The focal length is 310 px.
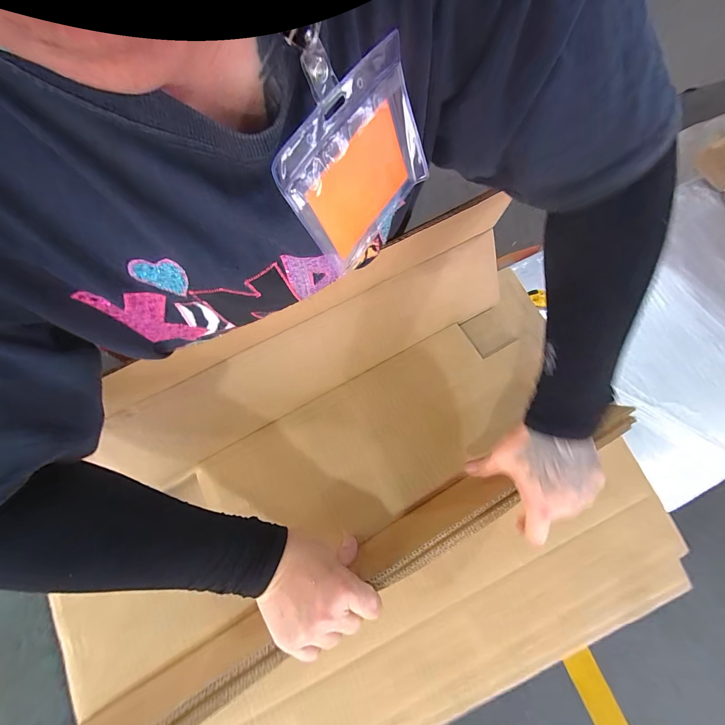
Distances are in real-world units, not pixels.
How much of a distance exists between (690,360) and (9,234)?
1.042 metres

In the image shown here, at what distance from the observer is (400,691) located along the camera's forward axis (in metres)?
0.360

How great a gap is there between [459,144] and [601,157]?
9.5 centimetres

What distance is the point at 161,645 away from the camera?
1.124 feet

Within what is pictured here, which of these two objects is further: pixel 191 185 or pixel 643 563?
pixel 643 563

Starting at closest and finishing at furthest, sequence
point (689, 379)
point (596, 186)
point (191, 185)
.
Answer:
point (191, 185), point (596, 186), point (689, 379)

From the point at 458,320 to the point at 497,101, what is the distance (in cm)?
29.9

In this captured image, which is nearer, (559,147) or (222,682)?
(559,147)

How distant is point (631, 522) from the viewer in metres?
0.419

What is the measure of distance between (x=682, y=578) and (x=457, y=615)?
11.68 inches

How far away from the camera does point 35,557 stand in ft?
0.749

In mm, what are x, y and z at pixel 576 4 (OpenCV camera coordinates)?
(108, -180, 158)

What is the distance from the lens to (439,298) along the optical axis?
44.4cm

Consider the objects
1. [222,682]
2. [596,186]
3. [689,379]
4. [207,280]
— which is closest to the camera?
[207,280]

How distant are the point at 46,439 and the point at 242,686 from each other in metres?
0.281

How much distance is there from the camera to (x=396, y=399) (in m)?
0.434

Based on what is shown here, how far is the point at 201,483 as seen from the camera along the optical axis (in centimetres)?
40.3

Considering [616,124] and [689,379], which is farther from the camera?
[689,379]

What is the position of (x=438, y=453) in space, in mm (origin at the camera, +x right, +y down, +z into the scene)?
(99, 119, 409)

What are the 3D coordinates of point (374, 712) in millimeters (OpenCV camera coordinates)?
(13, 391, 351)

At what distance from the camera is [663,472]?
630 mm

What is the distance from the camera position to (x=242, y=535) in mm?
294

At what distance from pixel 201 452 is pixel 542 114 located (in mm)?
467
